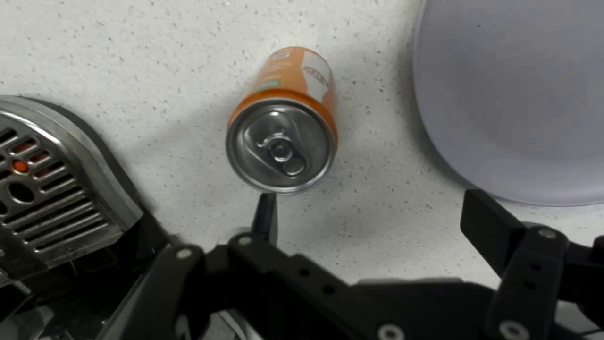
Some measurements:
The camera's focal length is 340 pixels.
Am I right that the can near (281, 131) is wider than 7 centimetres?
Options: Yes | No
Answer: No
